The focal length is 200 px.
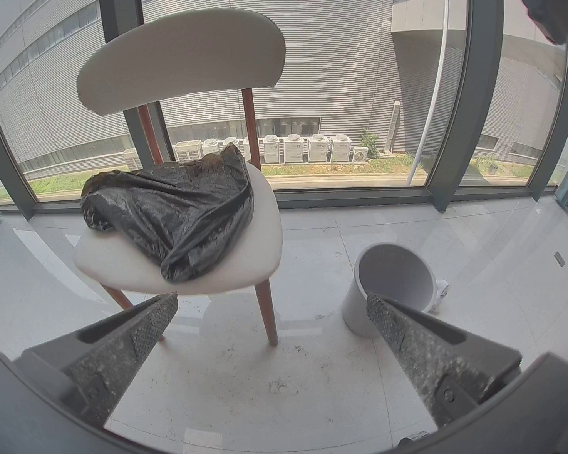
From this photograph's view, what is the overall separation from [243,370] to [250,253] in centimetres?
44.5

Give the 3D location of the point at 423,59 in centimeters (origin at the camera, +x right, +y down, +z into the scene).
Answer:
(61.5, -67.9, 57.2)

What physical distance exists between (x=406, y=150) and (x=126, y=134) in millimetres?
1359

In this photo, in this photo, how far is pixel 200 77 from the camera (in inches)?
11.74

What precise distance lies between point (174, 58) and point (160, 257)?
0.35 m

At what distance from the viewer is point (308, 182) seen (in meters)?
0.98

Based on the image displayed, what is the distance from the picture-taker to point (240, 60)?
279 millimetres

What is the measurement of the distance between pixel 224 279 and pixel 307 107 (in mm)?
737

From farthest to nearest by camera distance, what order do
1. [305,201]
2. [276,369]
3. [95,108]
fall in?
[305,201] > [276,369] > [95,108]

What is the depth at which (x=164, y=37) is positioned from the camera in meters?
0.21

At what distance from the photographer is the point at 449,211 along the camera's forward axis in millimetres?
1001

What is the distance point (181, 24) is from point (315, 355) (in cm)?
83.8

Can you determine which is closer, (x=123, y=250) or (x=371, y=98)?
(x=123, y=250)

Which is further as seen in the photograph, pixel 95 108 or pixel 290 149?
pixel 290 149

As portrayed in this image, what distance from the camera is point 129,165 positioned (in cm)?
79.2

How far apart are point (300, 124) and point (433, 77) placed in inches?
26.11

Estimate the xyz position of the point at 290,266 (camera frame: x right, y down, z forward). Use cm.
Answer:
(2.6, 15.3, 77.1)

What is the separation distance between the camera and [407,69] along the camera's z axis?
61.1 cm

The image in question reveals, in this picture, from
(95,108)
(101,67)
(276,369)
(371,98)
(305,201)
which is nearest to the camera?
(101,67)

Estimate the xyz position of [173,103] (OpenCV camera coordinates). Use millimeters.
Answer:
(-444, -495, 640)

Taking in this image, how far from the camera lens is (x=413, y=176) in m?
1.00

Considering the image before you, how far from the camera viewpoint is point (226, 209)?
29.2 cm

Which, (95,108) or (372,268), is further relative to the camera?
(372,268)
